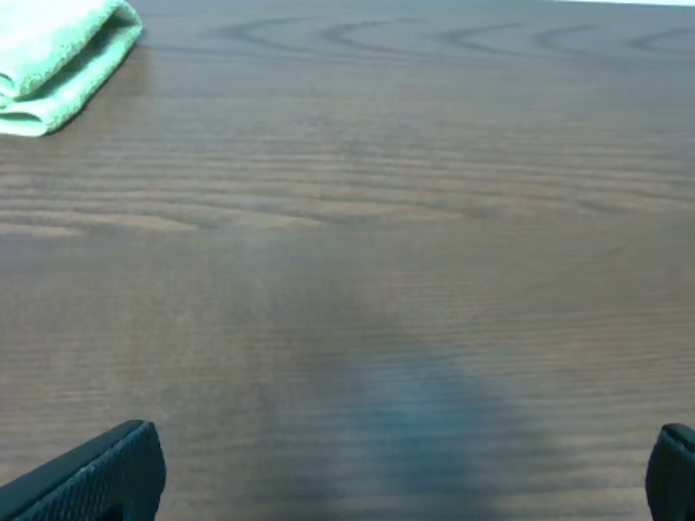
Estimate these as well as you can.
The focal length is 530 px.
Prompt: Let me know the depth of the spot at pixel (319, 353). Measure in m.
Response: 0.259 m or so.

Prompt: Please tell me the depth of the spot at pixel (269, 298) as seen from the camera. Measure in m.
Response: It's roughly 0.282 m from the lens.

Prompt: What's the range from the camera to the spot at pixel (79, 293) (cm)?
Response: Close to 28.2 cm.

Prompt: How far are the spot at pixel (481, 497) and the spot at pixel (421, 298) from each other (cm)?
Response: Somewhere around 10.6 cm.

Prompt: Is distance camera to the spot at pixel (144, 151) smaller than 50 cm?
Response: Yep.

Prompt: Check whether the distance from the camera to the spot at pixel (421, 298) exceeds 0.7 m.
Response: Nope.

